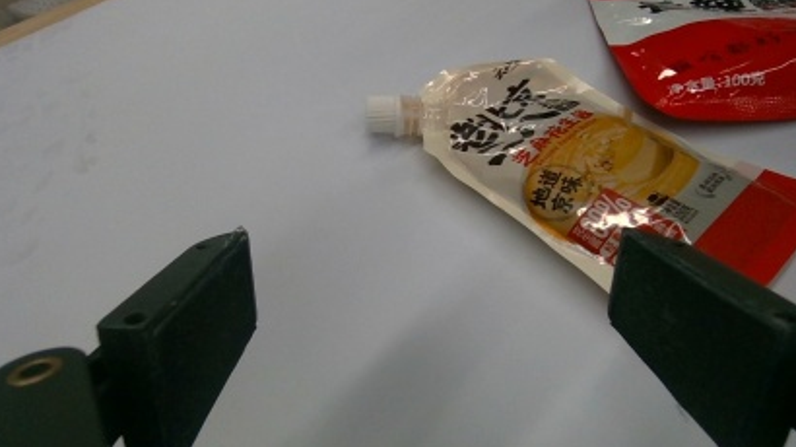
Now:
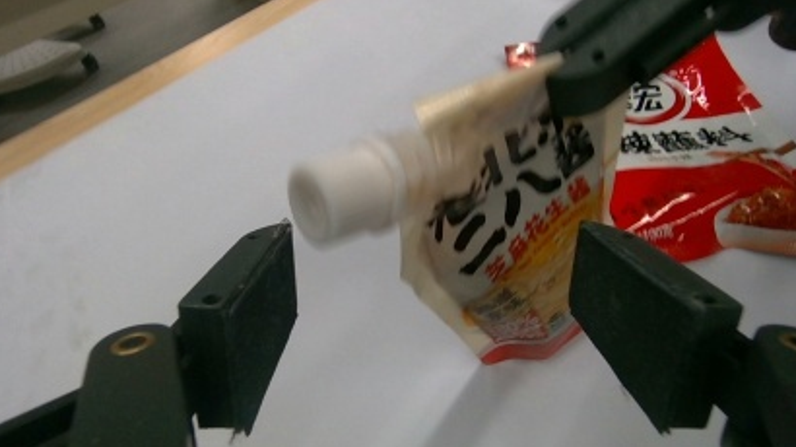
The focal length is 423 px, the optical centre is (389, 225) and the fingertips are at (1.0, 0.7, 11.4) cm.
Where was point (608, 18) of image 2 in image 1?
out of view
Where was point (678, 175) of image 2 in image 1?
[780, 24]
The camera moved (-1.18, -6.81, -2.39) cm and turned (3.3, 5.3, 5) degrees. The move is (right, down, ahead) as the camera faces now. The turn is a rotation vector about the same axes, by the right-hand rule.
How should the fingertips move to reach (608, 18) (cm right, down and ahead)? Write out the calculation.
Match in image 1: out of view, so can't triangulate
Estimated depth ≈ 10.4 cm
Right of the camera = (x − centre x) × depth / focal length = (608 − 389) × 10.4 / 423 = 5.4 cm
Down from the camera = (y − centre y) × depth / focal length = (18 − 225) × 10.4 / 423 = -5.1 cm
Offset = (right, down, depth) − fingertips = (5.4, -5.1, 10.4) − (1.0, 0.7, 11.4) = (4.4, -5.8, -1.0) cm
Between the fingers? no
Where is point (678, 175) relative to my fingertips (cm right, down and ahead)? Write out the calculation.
Match in image 1: (780, 24)
Lens distortion: small
With the camera's turn undone = (780, 24) rotated by (-3.3, -5.3, -5) degrees = (689, 38)
Disparity in y = 38 − 175 = -137 px
Pixels from centre = 38 − 225 = -187 px
Depth = (focal length × move down − pixels from centre × move ahead) / disparity = (423 × (-6.81) − (-187) × (-2.39)) / (-137) = (-2880.63 − 446.93) / (-137) = -3327.56 / (-137) = 24.3 cm
Right of the camera ≈ 16.8 cm
Down from the camera ≈ -2.9 cm
Offset = (right, down, depth) − fingertips = (16.8, -2.9, 24.3) − (1.0, 0.7, 11.4) = (15.8, -3.6, 12.9) cm
Between the fingers? no
